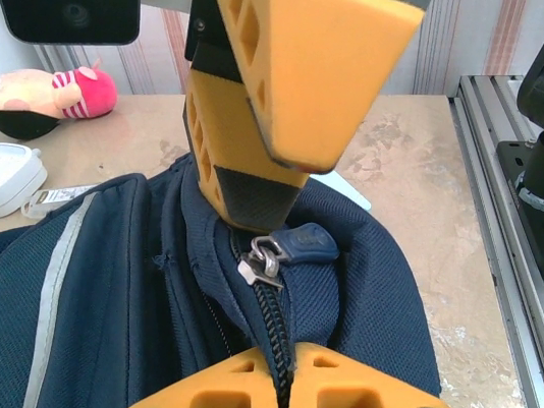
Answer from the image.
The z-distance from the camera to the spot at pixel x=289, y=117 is 70 mm.
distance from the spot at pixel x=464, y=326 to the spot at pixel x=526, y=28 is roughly 508 mm
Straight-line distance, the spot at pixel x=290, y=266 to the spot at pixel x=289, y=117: 54 mm.
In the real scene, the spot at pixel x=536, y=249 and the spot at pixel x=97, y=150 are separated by 542 mm, point to point.
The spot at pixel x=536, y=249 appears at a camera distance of 343 mm.
